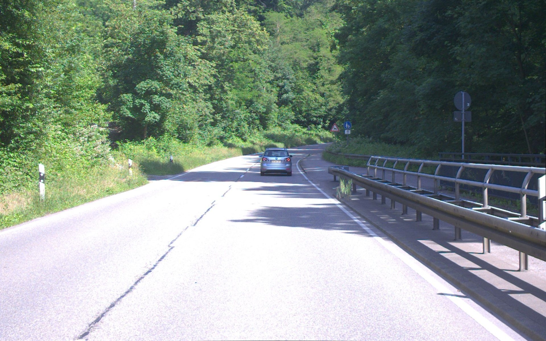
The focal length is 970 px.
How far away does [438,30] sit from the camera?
46.3m

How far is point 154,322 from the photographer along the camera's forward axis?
8877mm

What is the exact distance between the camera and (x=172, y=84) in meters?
62.4

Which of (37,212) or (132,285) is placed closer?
(132,285)

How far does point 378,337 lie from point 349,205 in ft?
60.3

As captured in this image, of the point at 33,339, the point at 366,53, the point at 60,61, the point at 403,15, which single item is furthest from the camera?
the point at 366,53

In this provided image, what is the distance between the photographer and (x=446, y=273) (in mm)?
12133

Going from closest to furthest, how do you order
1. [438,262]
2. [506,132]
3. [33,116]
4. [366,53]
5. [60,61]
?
1. [438,262]
2. [33,116]
3. [60,61]
4. [506,132]
5. [366,53]

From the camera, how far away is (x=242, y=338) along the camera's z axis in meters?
7.95

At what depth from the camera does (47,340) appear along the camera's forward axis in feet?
26.3

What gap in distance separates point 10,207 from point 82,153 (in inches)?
806

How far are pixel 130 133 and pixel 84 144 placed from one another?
27.6 m

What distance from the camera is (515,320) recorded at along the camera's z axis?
8.57 metres

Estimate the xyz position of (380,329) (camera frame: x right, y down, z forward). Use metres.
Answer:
(0.95, 1.40, 8.46)

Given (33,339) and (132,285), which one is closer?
(33,339)

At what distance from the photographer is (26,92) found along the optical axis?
2680cm

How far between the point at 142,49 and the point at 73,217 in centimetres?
4120

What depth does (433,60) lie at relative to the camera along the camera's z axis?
187ft

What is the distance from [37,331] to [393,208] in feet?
51.9

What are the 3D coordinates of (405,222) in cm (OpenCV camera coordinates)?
(268, 110, 1949)

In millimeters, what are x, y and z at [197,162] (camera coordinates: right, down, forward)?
(-4833, -313, 64129)

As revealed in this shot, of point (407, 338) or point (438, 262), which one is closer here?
point (407, 338)

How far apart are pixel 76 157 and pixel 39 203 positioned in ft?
49.3
